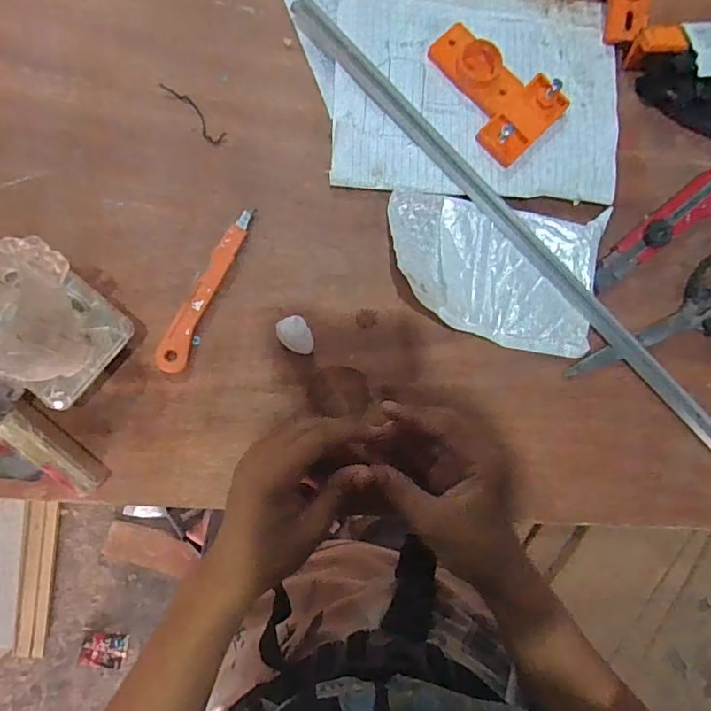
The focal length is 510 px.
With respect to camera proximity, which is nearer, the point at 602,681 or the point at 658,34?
the point at 602,681

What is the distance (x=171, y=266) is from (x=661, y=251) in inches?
16.46

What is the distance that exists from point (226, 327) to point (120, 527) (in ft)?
3.350

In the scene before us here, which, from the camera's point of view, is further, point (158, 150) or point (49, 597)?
point (49, 597)

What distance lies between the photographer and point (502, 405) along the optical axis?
0.424 meters

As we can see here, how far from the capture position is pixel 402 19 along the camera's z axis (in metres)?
0.458

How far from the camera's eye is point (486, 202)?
44.3 centimetres

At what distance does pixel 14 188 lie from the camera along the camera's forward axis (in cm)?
40.1

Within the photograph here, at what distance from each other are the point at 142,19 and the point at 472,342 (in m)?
0.377

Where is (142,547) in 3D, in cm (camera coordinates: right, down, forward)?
(-52.5, 47.6, 119.7)

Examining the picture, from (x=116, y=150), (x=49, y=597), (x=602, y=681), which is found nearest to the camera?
(x=602, y=681)

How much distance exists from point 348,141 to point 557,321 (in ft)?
0.748

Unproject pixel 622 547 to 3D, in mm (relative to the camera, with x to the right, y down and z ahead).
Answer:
(675, 489, 1269)

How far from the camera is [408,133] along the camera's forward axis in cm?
44.4

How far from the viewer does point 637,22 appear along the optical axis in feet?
1.565

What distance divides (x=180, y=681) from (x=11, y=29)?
20.01 inches

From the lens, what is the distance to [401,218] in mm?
436

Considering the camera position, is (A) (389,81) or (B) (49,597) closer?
(A) (389,81)

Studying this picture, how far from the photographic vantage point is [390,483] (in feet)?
1.181

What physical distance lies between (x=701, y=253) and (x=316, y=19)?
382mm

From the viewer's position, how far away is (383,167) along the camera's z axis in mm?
438

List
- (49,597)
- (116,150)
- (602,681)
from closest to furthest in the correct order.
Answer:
1. (602,681)
2. (116,150)
3. (49,597)

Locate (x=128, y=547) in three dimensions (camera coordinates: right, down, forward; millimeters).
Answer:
(-558, 474, 1192)
